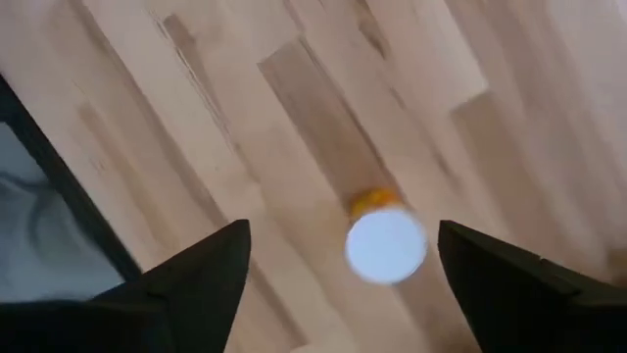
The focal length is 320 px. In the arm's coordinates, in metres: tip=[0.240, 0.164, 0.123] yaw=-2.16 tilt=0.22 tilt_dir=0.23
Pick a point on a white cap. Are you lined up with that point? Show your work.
White cap: pixel (386, 240)
Going straight down, the gripper lands at: (363, 165)
Error right in the picture ≈ 0.016 m
Error up in the picture ≈ -0.031 m
Picture right, in the arm's axes = (cos(yaw), sin(yaw)) = (cos(-2.16), sin(-2.16)) = (-0.556, -0.831)
Picture up, in the arm's axes = (-sin(yaw), cos(yaw)) = (0.831, -0.556)
Move = error right · picture right + error up · picture up = 0.016 · (-0.556, -0.831) + (-0.031) · (0.831, -0.556) = (-0.035, 0.004) m
Target = tip + move = (0.240, 0.164) + (-0.035, 0.004) = (0.205, 0.168) m
Distance to move = √((-0.035)² + 0.004²) = 0.035 m
Lined up (within 0.02 m)? 0.035 ≥ 0.02, so no
